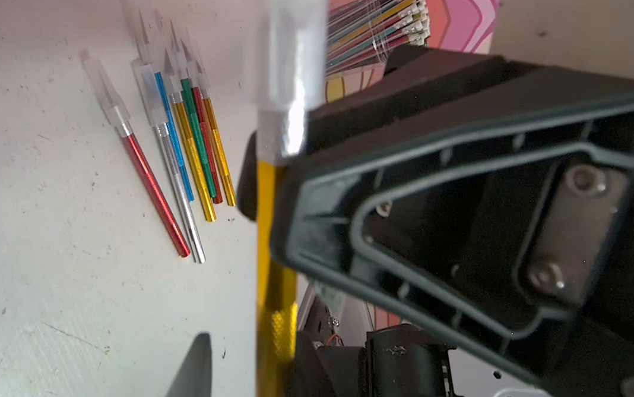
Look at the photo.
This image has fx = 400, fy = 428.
Please tell me the depth of the spot at (517, 301) as seen from the camera. In millimeters, please. Format: JSON
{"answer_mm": 105}

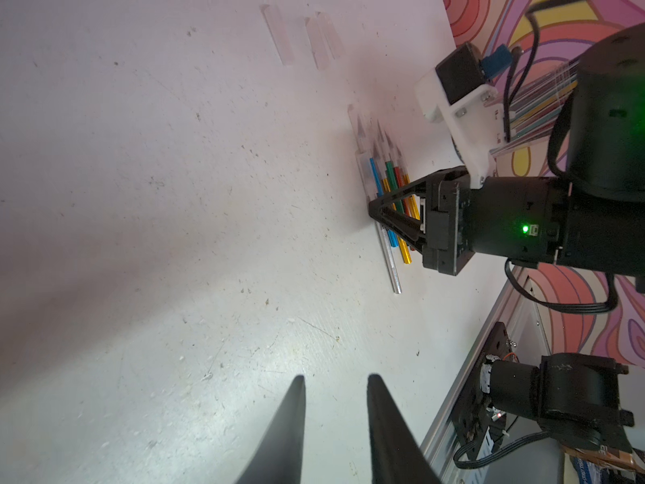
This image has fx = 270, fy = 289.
Please tell me the depth of the spot at (586, 362) as seen from the camera. In millimeters, please. Format: JSON
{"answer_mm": 293}

